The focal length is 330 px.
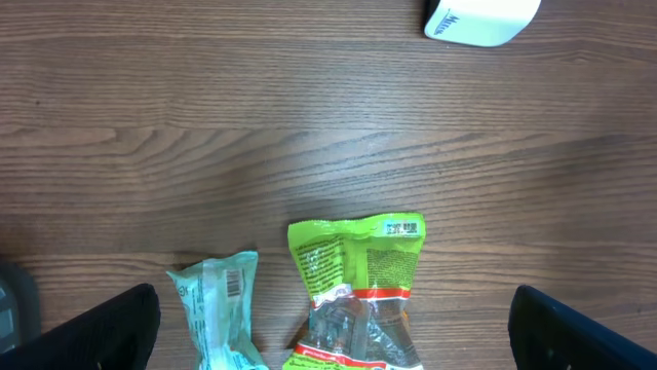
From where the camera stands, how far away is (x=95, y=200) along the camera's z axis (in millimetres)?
326

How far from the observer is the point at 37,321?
32.2cm

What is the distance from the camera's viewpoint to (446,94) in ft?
1.154

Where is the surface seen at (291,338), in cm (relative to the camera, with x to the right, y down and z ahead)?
(-4.1, 16.1, 35.0)

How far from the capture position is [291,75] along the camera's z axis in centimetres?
33.7

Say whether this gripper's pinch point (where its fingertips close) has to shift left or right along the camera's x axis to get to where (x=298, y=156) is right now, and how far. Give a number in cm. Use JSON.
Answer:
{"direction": "left", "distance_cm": 3.1}

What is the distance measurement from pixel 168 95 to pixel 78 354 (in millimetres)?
307

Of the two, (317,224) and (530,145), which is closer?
(317,224)

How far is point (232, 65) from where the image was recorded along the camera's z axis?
33.1cm

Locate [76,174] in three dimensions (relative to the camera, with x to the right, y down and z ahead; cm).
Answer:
(-24.8, -1.1, 32.3)

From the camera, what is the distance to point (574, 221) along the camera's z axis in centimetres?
37.2

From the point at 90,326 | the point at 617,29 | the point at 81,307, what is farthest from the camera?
the point at 617,29

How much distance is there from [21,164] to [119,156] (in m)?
0.092

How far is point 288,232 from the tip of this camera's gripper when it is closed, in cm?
22.2

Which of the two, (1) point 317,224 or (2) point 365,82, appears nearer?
(1) point 317,224

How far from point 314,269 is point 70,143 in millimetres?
267

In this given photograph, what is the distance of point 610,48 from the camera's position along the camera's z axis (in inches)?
14.38

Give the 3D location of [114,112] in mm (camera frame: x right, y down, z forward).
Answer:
(-211, -72, 324)

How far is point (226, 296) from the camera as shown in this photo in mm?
308

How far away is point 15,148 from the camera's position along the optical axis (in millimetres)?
317

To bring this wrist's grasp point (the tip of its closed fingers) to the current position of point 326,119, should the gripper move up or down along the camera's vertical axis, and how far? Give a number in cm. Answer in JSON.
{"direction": "up", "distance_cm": 10.1}

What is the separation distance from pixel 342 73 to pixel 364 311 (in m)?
0.234

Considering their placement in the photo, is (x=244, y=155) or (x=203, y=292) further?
(x=244, y=155)

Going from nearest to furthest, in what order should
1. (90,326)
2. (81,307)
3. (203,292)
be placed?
(90,326), (203,292), (81,307)

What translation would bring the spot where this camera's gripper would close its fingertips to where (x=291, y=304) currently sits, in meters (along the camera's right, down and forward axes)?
(-0.040, 0.090, 0.253)

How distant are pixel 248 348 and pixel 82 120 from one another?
27.5 cm

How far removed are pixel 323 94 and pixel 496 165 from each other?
201mm
